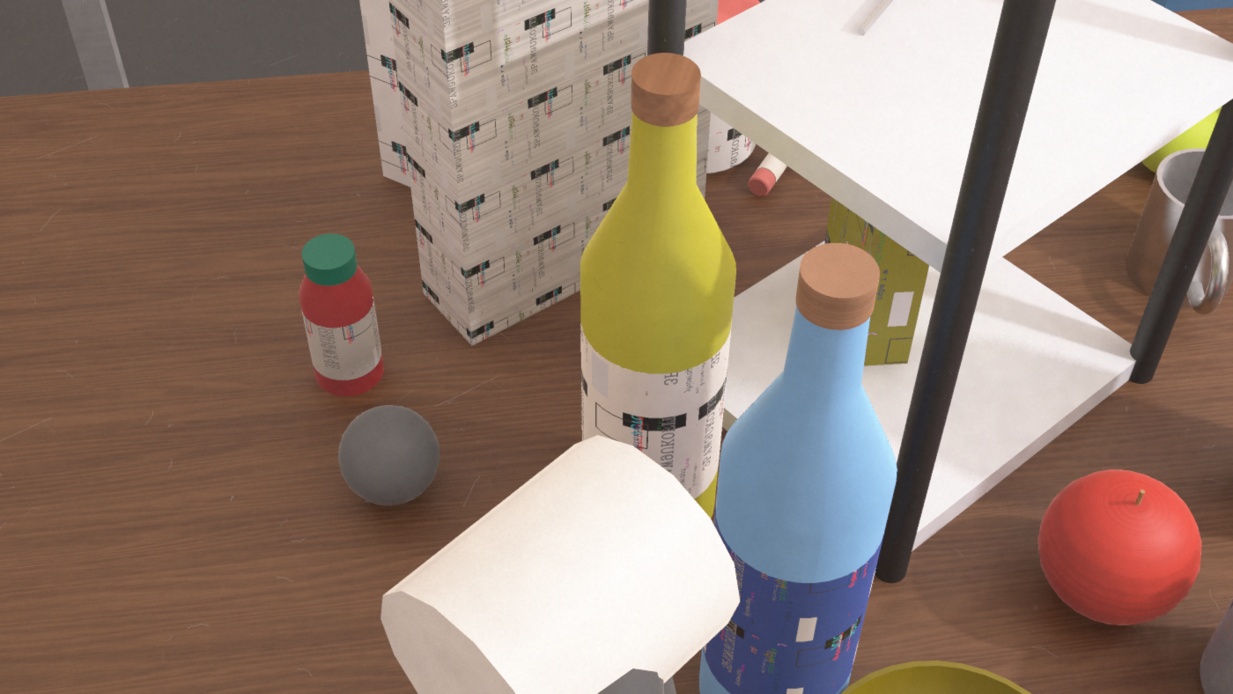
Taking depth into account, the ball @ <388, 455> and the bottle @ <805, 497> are 28.9 cm apart.
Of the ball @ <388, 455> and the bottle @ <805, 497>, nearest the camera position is the bottle.
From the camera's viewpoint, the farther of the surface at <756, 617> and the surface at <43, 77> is the surface at <43, 77>.
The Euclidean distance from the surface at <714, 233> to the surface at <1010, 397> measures 28.3 cm.
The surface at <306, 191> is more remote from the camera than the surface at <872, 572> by 37.2 cm.
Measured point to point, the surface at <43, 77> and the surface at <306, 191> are 185.5 cm apart.
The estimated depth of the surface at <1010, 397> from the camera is 90.0 cm.
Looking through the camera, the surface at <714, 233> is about 70.8 cm away.
